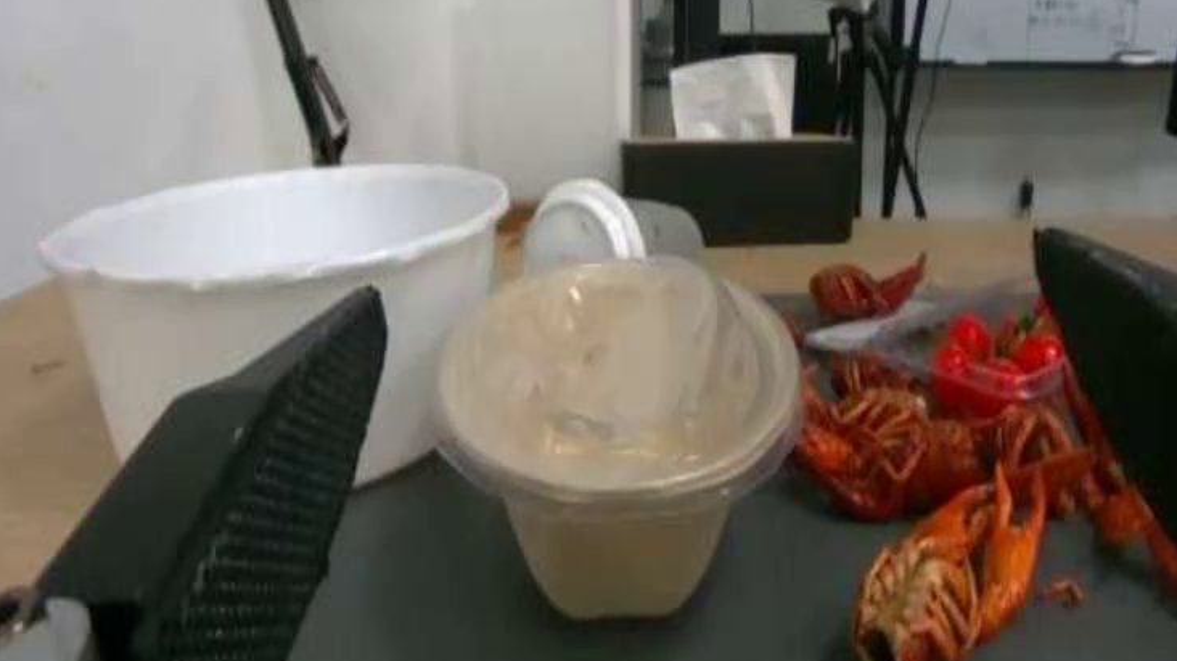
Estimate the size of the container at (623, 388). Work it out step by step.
Real span ≈ 14.7 cm
Endpoints: (519, 544), (703, 272)
Apparent span = √((703 − 519)² + (544 − 272)²) = 328 px
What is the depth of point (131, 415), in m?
0.357
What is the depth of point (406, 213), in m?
0.523
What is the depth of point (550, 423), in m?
0.274
